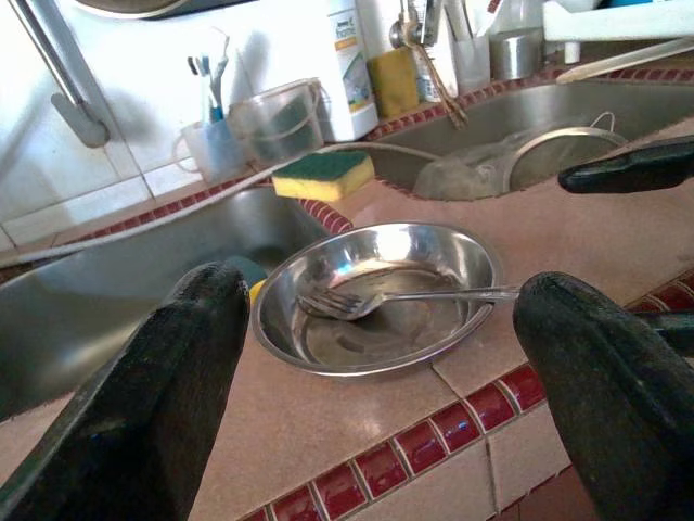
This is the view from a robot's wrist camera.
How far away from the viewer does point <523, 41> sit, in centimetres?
around 70.4 cm
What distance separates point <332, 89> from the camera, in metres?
around 0.607 m
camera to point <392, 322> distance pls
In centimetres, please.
around 27.2 cm
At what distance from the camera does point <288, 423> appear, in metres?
around 0.224 m
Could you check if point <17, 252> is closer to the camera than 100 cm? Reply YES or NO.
YES
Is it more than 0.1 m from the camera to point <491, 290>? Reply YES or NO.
YES
